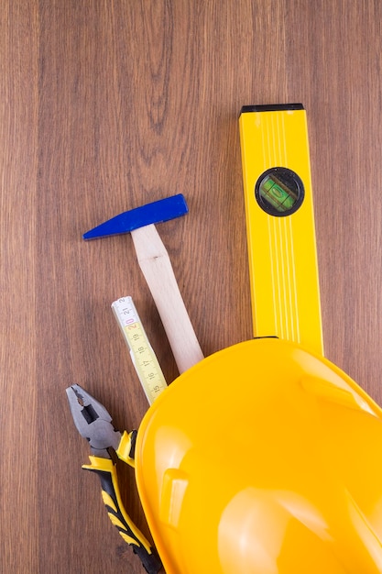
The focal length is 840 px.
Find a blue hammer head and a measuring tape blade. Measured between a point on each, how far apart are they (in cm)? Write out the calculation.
Blue hammer head: at (141, 217), depth ≈ 60.4 cm
Measuring tape blade: at (139, 348), depth ≈ 59.6 cm
Gap across the image ≈ 9.4 cm
Depth gap = 60.4 − 59.6 = 0.8 cm
Distance = √(gap across the image² + depth gap²) = √(9.4² + 0.8²) = 9.4 cm
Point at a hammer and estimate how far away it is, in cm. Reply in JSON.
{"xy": [158, 270], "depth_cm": 60.7}
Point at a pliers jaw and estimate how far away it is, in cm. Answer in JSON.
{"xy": [92, 422], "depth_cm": 59.4}
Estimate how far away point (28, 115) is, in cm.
61.8
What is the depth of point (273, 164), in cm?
61.0
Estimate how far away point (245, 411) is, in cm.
54.0
